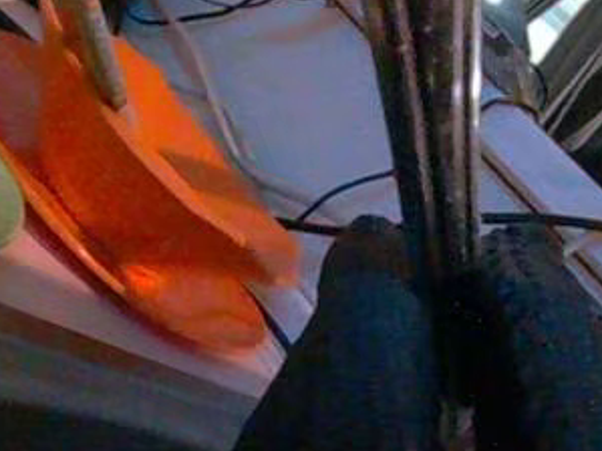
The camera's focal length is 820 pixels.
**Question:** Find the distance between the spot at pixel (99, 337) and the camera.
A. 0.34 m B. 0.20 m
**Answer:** A

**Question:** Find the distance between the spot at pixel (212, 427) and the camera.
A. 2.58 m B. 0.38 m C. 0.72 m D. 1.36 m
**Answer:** B

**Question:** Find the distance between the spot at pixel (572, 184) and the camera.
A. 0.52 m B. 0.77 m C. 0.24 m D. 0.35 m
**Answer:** A

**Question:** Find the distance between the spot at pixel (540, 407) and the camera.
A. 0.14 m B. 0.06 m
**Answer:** B

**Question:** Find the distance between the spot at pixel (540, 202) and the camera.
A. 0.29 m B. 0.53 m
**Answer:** B

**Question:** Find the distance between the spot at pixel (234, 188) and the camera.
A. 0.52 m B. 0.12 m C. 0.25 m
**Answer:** A

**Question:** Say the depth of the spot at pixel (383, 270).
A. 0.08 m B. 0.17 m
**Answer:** A

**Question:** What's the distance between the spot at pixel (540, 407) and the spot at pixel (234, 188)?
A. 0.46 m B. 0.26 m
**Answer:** A

